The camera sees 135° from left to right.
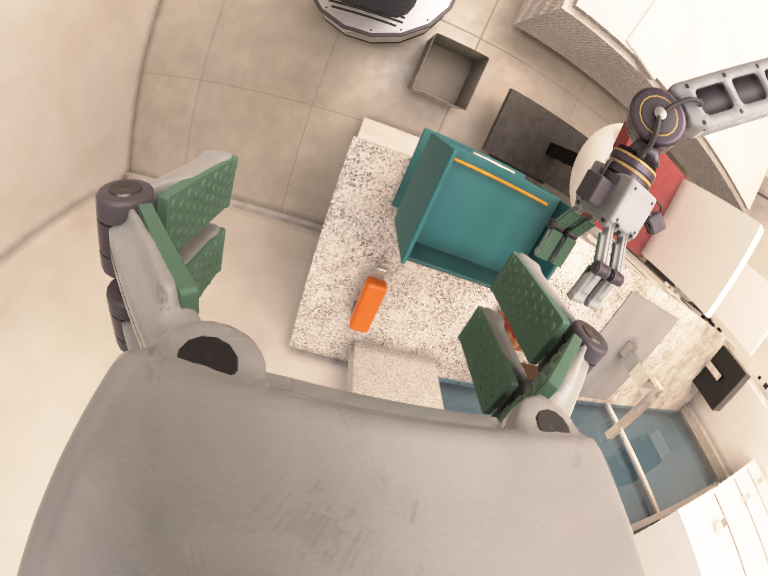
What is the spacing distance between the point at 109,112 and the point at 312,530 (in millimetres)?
1868

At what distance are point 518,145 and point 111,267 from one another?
4.769ft

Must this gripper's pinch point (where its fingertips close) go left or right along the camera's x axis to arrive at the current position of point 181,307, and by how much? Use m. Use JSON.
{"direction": "left", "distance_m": 0.025}

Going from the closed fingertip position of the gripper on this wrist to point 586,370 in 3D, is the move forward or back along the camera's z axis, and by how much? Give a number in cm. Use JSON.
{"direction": "back", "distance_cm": 4.7}

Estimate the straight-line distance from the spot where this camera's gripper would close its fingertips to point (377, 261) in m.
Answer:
0.68

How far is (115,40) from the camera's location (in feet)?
2.61

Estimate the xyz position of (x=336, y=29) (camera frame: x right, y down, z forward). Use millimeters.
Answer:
(-211, -1147, 1124)

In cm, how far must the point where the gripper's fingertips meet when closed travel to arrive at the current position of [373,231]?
64.0

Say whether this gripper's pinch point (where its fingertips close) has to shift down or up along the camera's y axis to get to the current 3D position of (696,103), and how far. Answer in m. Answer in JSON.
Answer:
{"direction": "up", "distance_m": 0.190}

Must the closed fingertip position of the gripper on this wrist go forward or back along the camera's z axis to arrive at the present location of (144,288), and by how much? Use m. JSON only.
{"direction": "back", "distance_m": 0.082}

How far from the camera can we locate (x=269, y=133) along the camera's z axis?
1.39 metres

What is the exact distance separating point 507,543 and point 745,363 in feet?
10.28

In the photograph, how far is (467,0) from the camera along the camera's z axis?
3.418 feet

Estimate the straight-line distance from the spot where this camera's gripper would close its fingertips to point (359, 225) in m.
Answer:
0.64

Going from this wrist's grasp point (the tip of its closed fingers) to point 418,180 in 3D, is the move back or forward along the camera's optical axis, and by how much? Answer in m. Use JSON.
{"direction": "forward", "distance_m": 0.409}

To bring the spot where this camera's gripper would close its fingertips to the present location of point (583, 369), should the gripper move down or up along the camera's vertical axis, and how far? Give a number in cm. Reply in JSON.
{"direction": "down", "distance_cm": 3.6}

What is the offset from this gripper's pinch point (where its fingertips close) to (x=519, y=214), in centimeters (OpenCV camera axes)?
(25.2, -12.0, 41.6)

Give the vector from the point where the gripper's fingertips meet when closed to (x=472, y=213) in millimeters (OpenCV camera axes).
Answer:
(162, -117, 415)

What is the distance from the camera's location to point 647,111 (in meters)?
0.24

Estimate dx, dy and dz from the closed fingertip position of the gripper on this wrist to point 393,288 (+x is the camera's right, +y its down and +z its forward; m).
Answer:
(0.033, 0.013, 0.721)
